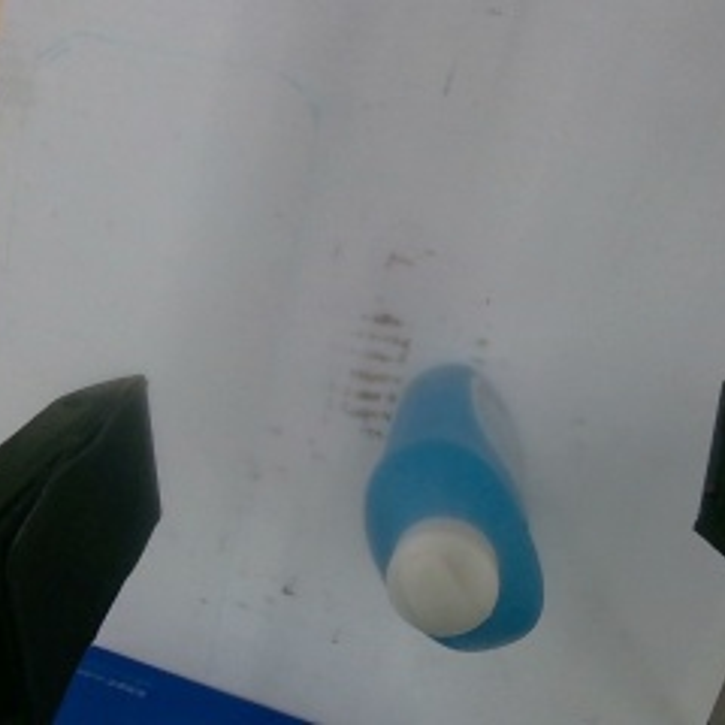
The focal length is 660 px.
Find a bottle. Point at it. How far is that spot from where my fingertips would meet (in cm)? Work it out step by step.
Where the fingertips would meet: at (418, 406), depth ≈ 11.4 cm
Bottle: at (457, 521), depth ≈ 19.4 cm
Forward = object depth - fingertip depth = 19.4 - 11.4 = 8.0 cm
Right of the fingertips ≈ 1.8 cm
Down from the fingertips ≈ 3.9 cm
Distance = √(forward² + right² + down²) = √(8.0² + 1.8² + 3.9²) = 9.1 cm
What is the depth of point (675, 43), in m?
0.32
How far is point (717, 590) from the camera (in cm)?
36.2
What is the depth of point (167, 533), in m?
0.42
